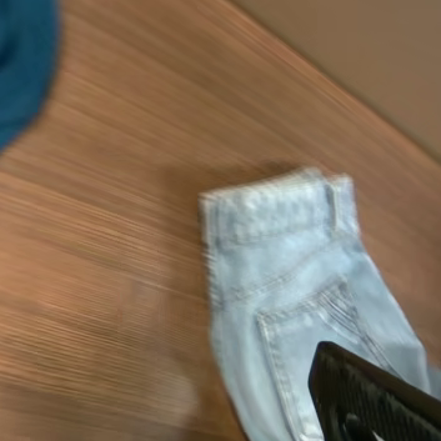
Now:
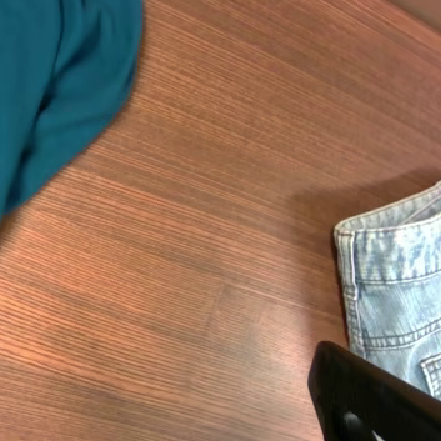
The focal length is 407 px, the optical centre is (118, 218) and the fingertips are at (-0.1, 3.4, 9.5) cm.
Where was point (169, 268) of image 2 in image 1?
[83, 266]
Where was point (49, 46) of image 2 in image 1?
out of view
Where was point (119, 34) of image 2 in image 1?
[36, 44]
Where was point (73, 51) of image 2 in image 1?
out of view
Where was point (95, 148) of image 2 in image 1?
[11, 150]
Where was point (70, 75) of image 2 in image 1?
out of view
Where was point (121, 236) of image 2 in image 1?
[36, 236]
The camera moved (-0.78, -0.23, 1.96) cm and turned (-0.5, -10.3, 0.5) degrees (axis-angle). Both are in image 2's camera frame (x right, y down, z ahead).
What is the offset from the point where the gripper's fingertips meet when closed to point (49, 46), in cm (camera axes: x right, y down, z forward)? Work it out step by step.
In image 1: out of view, so can't triangulate
Depth by eye ≈ 25.5 cm
Right of the camera = (x − centre x) × depth / focal length = (49 − 118) × 25.5 / 407 = -4.3 cm
Down from the camera = (y − centre y) × depth / focal length = (46 − 218) × 25.5 / 407 = -10.8 cm
From the fingertips = (right, down, depth) − fingertips = (-4.3, -10.8, 25.5) − (-0.1, 3.4, 9.5) = (-4.2, -14.2, 16.0) cm
Between the fingers? no
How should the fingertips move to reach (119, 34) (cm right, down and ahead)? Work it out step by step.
In image 1: (36, 44)
Lens distortion: small, but the parallax is too slight for a reliable depth
Depth by eye ≈ 27.3 cm
Right of the camera = (x − centre x) × depth / focal length = (119 − 118) × 27.3 / 407 = 0.1 cm
Down from the camera = (y − centre y) × depth / focal length = (34 − 218) × 27.3 / 407 = -12.3 cm
From the fingertips = (right, down, depth) − fingertips = (0.1, -12.3, 27.3) − (-0.1, 3.4, 9.5) = (0.2, -15.7, 17.8) cm
Between the fingers? no
